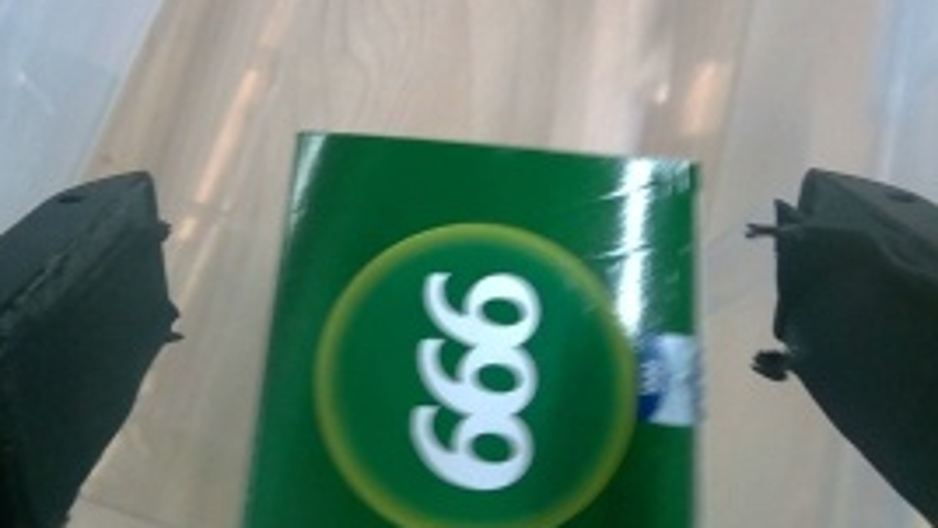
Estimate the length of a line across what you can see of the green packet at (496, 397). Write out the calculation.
True size ~ 7.4 cm
Edge pixels: (266, 380), (695, 412)
Size in the image = sqrt((695 - 266)**2 + (412 - 380)**2) = 430 px
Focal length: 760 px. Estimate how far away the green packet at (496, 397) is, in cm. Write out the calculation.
Depth = focal length * true size / size in the image = 760 * 7.4 / 430 = 13.1 cm
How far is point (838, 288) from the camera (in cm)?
9.0
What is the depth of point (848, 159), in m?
0.227
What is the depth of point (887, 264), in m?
0.081
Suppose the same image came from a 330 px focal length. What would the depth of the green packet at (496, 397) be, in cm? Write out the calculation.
Depth = focal length * true size / size in the image = 330 * 7.4 / 430 = 5.7 cm
